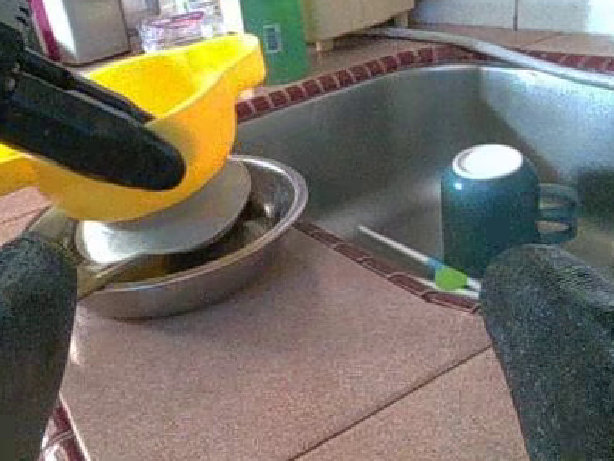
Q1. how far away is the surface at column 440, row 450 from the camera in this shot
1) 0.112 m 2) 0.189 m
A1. 2)

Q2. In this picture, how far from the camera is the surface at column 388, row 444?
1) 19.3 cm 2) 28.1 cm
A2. 1)

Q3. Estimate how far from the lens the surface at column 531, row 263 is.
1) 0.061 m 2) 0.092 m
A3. 2)

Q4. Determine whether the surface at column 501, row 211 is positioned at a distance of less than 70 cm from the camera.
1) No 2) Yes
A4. 2)

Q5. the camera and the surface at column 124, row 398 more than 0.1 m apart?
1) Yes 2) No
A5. 1)

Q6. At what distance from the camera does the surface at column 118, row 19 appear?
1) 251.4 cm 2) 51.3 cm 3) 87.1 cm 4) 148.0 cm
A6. 3)

